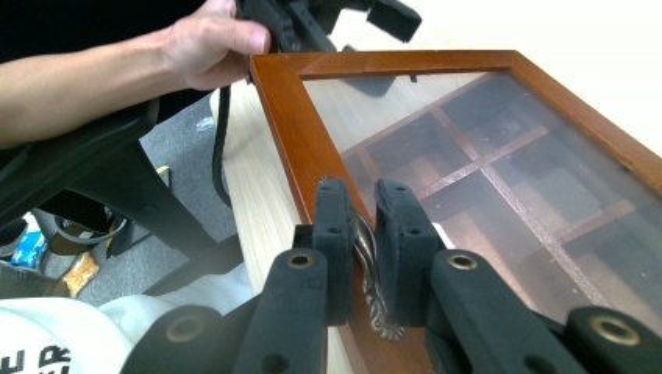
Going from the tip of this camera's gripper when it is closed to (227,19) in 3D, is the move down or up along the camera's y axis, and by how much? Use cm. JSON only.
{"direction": "up", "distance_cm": 12.5}

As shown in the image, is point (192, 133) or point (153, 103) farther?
point (192, 133)

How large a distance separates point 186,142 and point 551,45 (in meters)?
1.785

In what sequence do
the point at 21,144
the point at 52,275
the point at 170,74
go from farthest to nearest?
the point at 52,275 > the point at 21,144 > the point at 170,74

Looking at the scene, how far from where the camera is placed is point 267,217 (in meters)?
0.342

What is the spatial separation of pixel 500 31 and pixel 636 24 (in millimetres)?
106

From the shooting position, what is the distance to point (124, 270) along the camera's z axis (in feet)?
4.858

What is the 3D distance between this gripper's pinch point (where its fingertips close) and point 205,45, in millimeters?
211

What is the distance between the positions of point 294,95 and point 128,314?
329mm

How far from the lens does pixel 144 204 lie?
0.468 m

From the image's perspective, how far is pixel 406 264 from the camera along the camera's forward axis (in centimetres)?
7.9

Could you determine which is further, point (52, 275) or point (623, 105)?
point (52, 275)

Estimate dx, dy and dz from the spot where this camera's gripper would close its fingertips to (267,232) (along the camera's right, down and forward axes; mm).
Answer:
(-70, 39, 219)

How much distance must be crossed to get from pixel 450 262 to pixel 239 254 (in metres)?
0.479

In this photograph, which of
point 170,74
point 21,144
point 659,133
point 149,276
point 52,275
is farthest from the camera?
point 52,275

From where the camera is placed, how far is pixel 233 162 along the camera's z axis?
40.3 centimetres

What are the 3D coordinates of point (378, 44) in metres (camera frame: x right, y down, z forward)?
(0.059, -0.173, 0.412)

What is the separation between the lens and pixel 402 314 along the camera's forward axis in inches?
3.29

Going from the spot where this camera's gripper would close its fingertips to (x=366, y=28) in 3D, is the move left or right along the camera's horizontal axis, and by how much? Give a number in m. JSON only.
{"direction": "right", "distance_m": 0.037}

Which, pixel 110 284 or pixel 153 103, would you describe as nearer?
pixel 153 103

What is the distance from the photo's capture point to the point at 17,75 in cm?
31.2

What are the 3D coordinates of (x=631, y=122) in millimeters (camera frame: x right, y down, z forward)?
(225, -48, 252)

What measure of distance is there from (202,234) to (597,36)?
0.575 meters

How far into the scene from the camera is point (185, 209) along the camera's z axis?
538 mm

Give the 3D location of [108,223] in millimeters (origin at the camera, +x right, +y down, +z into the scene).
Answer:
(-1022, 171, 1552)

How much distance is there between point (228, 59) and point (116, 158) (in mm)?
205

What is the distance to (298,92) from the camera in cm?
19.3
